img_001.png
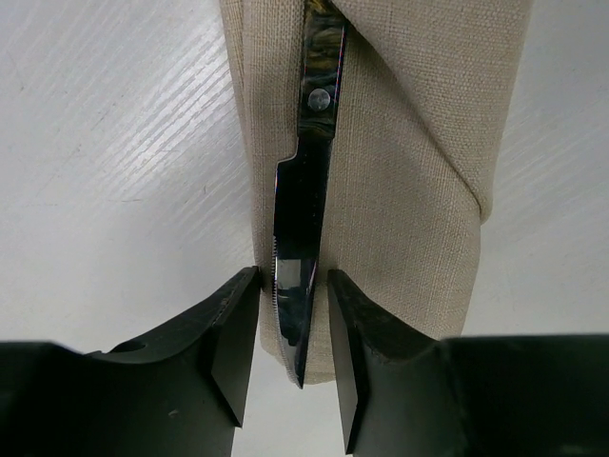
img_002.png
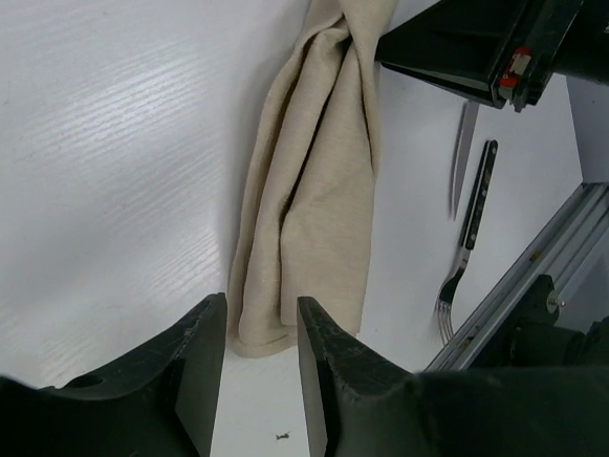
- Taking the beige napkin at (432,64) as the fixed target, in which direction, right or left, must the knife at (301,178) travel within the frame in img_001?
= right
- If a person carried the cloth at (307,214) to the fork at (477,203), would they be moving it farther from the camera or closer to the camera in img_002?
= farther
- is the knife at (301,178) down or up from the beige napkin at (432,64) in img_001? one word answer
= down
